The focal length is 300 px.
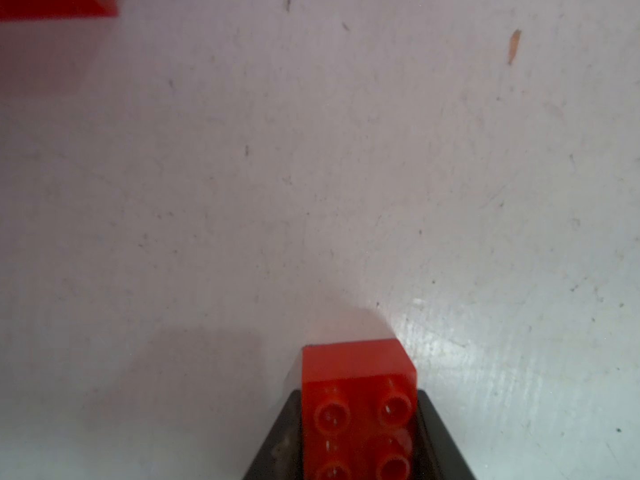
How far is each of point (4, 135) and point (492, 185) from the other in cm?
13.6

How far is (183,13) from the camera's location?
84 millimetres

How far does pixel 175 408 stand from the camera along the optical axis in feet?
0.32

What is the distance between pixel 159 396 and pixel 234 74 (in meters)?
0.09

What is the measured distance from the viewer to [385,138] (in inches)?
3.49

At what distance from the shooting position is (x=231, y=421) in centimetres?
10.0

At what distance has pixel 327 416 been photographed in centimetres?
7.7

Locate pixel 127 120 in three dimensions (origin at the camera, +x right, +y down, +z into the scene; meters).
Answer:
(-0.051, -0.030, 0.087)

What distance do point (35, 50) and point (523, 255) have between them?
0.489 feet

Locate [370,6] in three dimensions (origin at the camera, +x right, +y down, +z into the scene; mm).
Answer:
(15, -62, 84)

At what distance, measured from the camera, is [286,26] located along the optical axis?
0.277ft

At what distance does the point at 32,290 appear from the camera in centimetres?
9.2

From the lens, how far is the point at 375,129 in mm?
88

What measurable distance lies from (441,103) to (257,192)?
2.40 inches

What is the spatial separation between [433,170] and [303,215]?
0.04 metres

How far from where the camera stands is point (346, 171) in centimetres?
9.0

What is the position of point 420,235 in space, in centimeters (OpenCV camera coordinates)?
(3.3, -0.1, 9.3)

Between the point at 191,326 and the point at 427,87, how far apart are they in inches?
3.85
